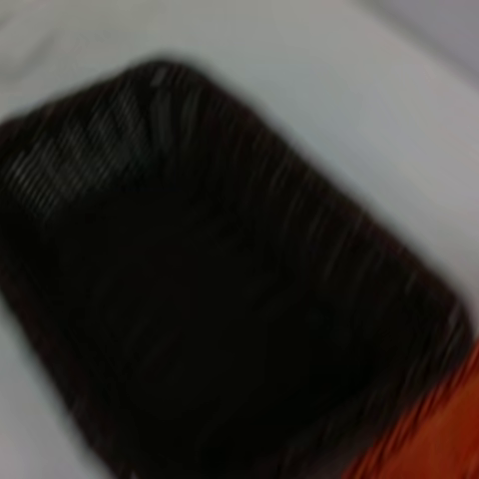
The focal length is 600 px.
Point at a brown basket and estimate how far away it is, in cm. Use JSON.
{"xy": [192, 290], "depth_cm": 43.3}
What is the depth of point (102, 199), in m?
0.484
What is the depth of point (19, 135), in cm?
41.0
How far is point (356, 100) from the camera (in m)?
0.546
